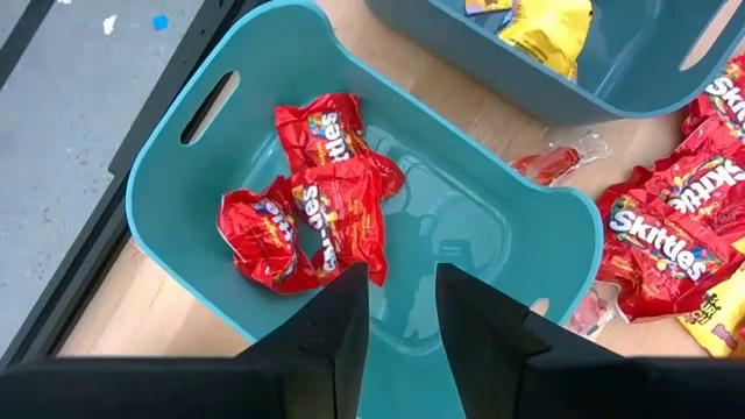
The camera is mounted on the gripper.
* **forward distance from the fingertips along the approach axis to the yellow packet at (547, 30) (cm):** 14.2
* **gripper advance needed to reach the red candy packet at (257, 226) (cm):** 9.4
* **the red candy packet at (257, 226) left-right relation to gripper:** left
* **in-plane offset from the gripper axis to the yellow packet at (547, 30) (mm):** right by 88, then up by 81
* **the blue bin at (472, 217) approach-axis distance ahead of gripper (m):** 0.132
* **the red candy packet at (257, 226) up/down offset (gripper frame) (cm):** down by 2.1
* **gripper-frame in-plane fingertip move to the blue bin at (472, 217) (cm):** right by 5.2, then down by 3.0
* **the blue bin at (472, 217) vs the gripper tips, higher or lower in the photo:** higher
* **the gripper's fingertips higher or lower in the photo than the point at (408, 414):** higher
